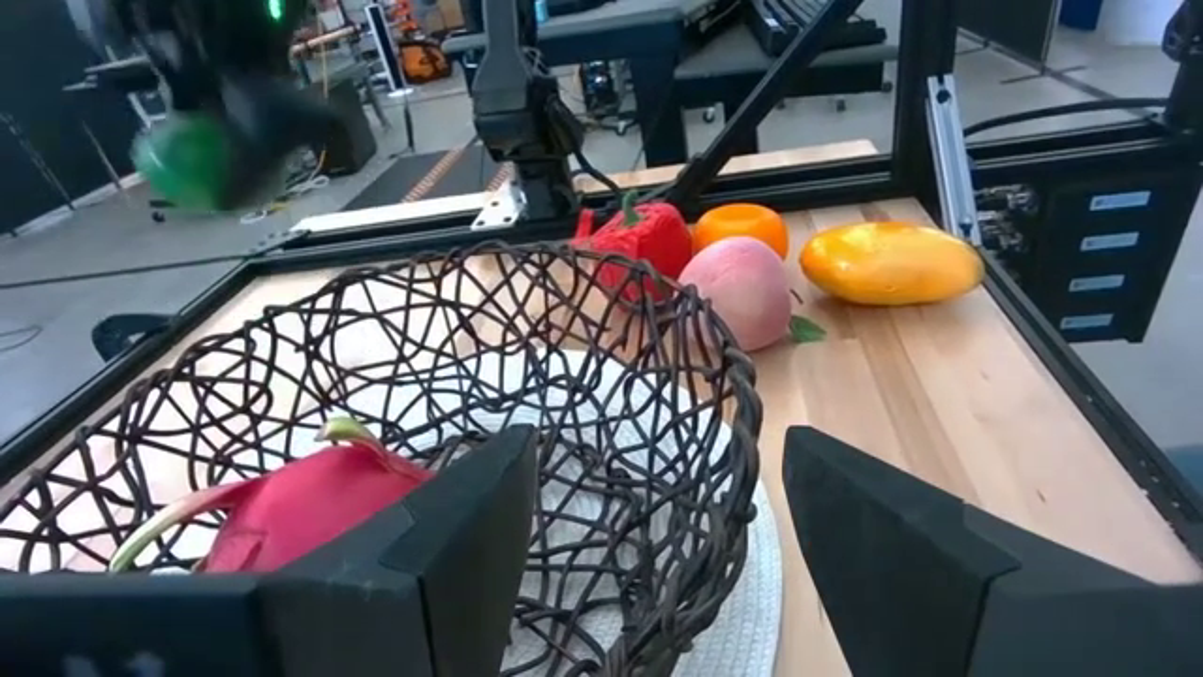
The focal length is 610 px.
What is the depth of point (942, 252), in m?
0.43
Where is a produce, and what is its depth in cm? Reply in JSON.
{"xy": [878, 262], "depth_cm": 43.4}
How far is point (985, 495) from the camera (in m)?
0.31
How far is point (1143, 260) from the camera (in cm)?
62.6
